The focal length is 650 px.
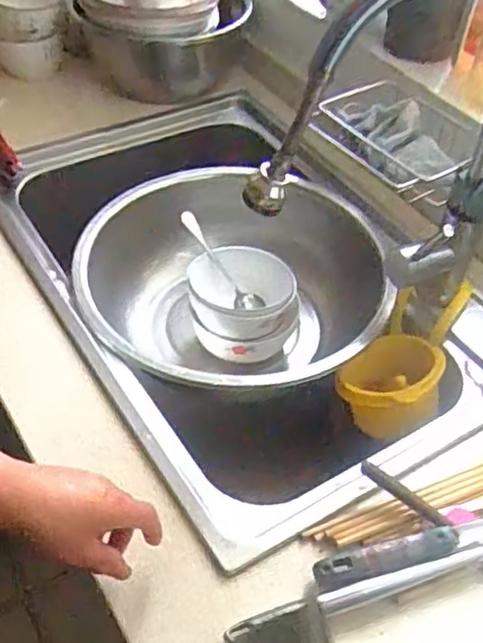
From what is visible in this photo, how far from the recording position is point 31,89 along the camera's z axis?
1020mm

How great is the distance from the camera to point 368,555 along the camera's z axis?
0.516m

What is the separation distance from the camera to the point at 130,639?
485 mm

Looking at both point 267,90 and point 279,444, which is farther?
point 267,90

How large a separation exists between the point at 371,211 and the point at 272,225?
137 millimetres

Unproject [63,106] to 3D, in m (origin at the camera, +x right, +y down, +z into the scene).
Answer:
(-0.270, -0.323, 1.040)

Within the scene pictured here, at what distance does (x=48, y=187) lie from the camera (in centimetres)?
98.4

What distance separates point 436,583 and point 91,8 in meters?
0.872

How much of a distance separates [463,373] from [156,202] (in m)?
0.462

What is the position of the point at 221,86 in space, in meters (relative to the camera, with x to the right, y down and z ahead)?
(-0.029, -0.357, 1.046)

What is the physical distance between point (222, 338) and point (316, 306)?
0.200m

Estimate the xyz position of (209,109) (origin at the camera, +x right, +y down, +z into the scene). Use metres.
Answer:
(-0.049, -0.326, 1.055)

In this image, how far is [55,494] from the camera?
43.0 centimetres

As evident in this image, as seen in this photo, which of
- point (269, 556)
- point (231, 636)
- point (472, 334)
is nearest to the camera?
point (231, 636)

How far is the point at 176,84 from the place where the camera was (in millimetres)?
1040

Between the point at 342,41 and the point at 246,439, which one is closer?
the point at 342,41

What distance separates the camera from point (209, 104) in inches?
41.52

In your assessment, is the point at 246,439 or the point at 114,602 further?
the point at 246,439

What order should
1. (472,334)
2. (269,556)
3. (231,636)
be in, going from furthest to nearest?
(472,334) → (269,556) → (231,636)

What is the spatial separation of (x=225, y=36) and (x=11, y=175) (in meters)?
0.377

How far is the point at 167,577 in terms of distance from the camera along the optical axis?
1.715ft

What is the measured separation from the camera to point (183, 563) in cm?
53.6

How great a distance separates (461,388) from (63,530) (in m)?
0.440
